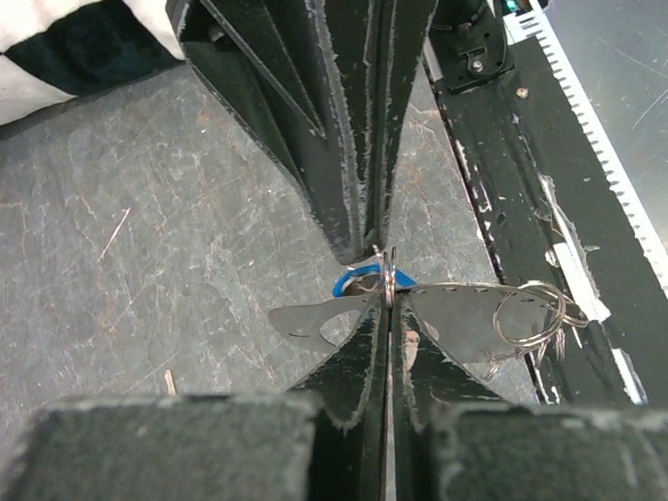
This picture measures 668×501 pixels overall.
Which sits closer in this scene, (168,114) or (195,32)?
(195,32)

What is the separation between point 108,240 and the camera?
0.590m

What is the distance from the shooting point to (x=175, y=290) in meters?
0.529

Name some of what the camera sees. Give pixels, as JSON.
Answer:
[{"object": "keyring", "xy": [389, 279]}]

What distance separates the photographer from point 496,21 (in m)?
0.481

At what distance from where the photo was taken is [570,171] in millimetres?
408

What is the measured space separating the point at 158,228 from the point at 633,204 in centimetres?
47.8

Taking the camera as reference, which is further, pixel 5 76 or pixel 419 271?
pixel 5 76

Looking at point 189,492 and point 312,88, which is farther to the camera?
point 312,88

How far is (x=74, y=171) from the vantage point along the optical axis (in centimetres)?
65.4

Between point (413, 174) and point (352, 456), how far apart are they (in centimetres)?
44.0

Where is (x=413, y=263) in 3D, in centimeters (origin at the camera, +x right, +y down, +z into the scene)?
(7.3, 1.2, 43.9)

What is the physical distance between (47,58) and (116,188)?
0.156 m

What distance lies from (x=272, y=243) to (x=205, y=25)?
14.68 inches

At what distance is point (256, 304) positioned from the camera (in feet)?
1.596

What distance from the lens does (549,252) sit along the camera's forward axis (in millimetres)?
395

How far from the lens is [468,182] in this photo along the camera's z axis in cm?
44.6

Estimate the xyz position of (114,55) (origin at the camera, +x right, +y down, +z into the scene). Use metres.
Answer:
(-0.252, -0.227, 0.602)
